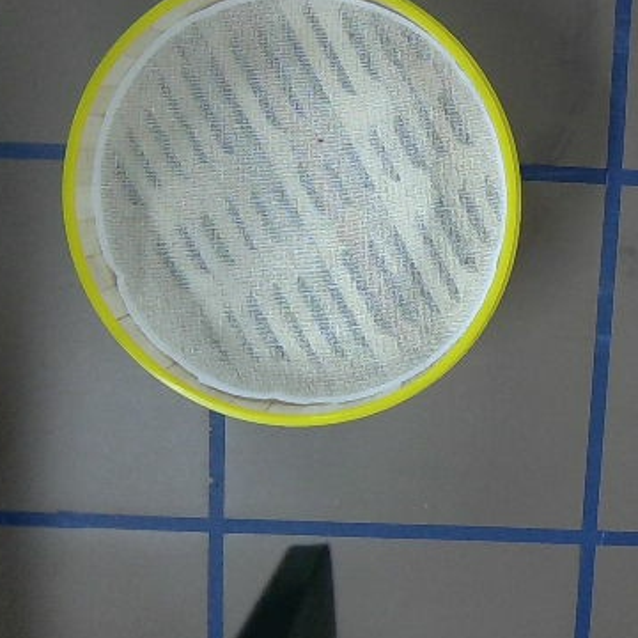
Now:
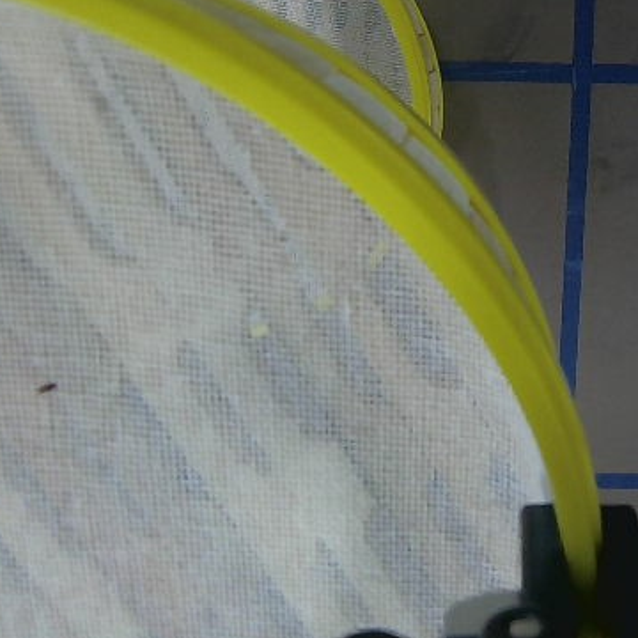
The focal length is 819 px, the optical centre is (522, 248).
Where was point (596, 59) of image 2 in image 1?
[626, 165]
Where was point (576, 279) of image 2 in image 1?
[605, 351]
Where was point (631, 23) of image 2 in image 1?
out of view
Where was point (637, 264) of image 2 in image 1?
out of view
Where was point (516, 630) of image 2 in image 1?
on the gripper
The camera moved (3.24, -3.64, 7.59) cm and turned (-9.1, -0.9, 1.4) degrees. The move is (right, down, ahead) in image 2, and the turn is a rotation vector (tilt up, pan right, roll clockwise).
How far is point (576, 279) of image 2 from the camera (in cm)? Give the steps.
Same point in image 1: (605, 351)
Lens distortion: small
Corrected for the turn = (605, 351) rotated by (9.1, 0.9, -1.4) degrees = (618, 218)
Parallax in y = 218 - 279 = -61 px
Pixels from centre = 218 - 248 = -30 px
Depth = (focal length * move down - pixels from centre * move ahead) / parallax = (819 * (-3.64) - (-30) * 7.59) / (-61) = (-2981.16 - (-227.7)) / (-61) = -2753.46 / (-61) = 45.1 cm
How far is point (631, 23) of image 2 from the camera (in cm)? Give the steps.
Same point in image 1: out of view, so can't triangulate
Estimated depth ~ 41.8 cm
